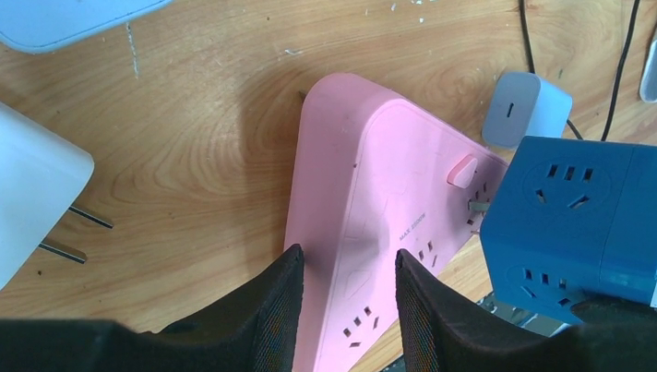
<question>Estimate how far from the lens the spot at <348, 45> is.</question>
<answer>16.6cm.</answer>
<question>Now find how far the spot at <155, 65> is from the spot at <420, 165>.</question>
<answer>9.6cm.</answer>
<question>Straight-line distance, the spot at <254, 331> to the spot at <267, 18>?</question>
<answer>11.2cm.</answer>
